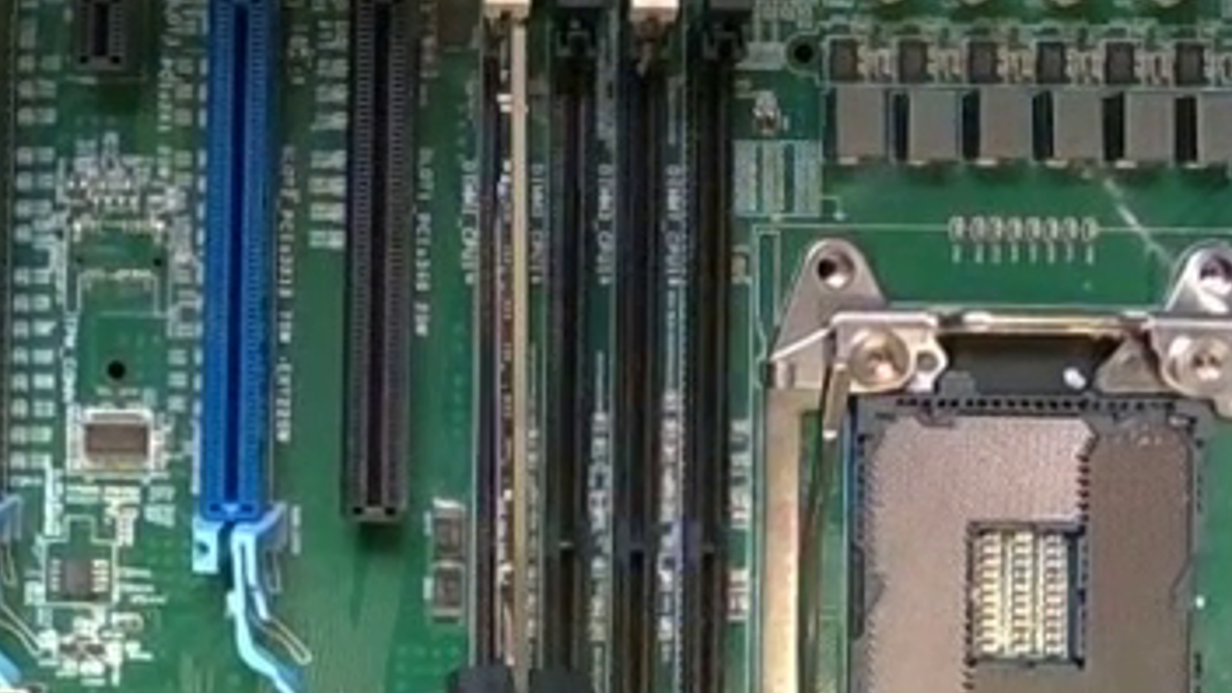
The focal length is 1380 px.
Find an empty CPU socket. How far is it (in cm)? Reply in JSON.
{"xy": [1034, 586], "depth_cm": 20.2}
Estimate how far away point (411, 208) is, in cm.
20.7
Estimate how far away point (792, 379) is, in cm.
20.4
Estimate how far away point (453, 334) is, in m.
0.207
